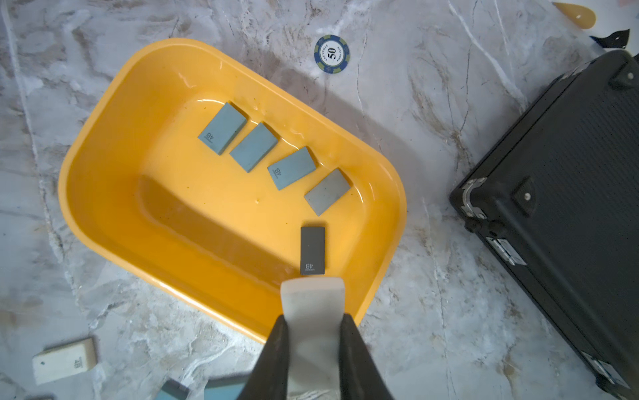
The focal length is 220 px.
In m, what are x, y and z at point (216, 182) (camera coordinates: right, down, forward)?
(-0.100, -0.016, 0.228)

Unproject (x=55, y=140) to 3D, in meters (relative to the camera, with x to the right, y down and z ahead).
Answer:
(-0.255, -0.054, 0.220)

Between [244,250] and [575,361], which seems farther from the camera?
[575,361]

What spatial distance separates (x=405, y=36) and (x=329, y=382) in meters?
0.313

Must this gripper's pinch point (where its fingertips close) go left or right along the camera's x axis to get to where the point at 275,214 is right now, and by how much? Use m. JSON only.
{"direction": "left", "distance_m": 0.041}

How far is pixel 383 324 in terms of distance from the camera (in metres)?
0.244

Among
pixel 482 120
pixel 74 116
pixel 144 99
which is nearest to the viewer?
pixel 144 99

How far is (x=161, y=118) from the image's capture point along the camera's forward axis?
211 millimetres

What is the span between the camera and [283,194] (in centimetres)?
23.4

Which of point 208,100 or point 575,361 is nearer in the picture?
point 208,100

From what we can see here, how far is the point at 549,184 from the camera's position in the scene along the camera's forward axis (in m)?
0.199

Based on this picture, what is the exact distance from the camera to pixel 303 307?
0.278 ft

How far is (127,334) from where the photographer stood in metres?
0.219

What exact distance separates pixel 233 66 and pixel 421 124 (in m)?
0.204

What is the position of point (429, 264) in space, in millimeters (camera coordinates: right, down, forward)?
(128, 68, 252)

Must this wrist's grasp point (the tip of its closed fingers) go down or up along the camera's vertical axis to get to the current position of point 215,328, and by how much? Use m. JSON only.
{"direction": "down", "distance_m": 0.072}

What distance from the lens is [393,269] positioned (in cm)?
24.8

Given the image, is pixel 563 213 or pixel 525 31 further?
pixel 525 31

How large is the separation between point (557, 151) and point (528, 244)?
82 millimetres

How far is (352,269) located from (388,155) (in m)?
0.123

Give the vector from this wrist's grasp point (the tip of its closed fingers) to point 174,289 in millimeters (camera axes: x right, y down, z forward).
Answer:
(-102, 10, 67)

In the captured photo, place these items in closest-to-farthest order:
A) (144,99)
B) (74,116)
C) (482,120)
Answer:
(144,99), (74,116), (482,120)

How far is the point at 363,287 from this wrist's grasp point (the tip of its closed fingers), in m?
0.101

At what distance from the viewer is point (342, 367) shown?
0.271 feet

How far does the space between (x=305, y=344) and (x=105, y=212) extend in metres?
0.196

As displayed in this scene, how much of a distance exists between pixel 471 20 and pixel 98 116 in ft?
1.276

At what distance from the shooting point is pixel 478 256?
0.258 metres
